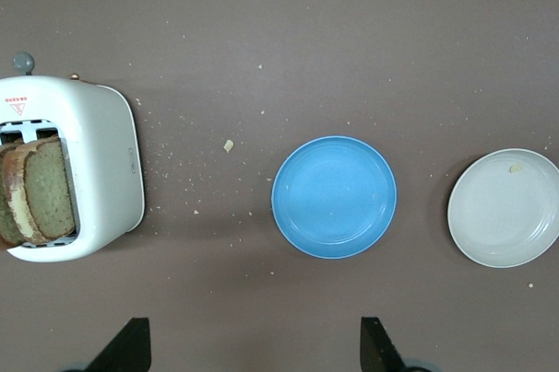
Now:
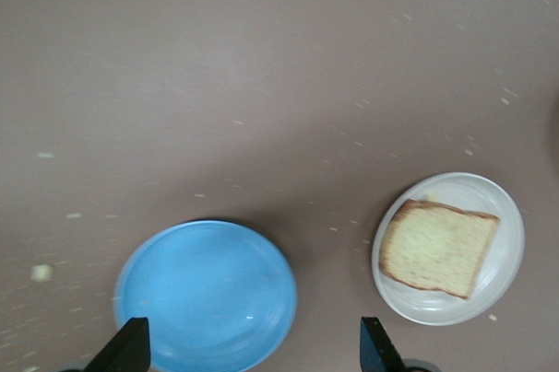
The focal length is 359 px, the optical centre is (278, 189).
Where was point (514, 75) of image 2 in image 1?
out of view
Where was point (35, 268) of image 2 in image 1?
[224, 141]
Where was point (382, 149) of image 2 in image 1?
[482, 127]
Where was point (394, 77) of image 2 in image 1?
[505, 78]
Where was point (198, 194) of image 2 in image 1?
[347, 122]
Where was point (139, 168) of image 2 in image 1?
[315, 92]
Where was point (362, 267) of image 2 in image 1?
[442, 211]
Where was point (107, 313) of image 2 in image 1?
[256, 188]
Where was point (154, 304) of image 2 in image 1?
[293, 190]
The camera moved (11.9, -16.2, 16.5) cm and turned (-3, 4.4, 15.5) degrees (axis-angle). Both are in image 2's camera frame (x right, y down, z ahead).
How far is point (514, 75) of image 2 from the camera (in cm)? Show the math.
Match in image 1: out of view, so can't triangulate
Depth ≈ 43.0 cm
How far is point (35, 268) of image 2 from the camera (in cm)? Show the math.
Match in image 1: (224, 141)
Lens distortion: small
Corrected for the turn = (224, 141) rotated by (3, -4.4, -15.5) degrees = (181, 141)
Shift in x = 181 - 35 = 146 px
Pixels from centre = 181 - 278 = -97 px
Depth = (focal length · move right - pixels from centre · move ahead) / shift = (359 · 11.9 - (-97) · 16.5) / 146 = (4272.1 - (-1600.5)) / 146 = 5872.6 / 146 = 40.2 cm
